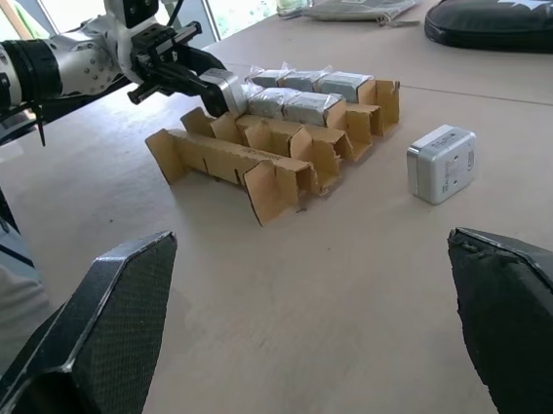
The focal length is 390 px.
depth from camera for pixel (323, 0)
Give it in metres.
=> Approximately 0.743 m
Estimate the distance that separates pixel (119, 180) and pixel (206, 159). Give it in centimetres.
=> Approximately 13.2 cm
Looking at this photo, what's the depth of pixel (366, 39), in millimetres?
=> Approximately 587 mm
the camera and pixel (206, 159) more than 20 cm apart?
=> Yes
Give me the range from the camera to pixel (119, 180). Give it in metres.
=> Approximately 0.433 m
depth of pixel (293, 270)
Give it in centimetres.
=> Approximately 25.6 cm
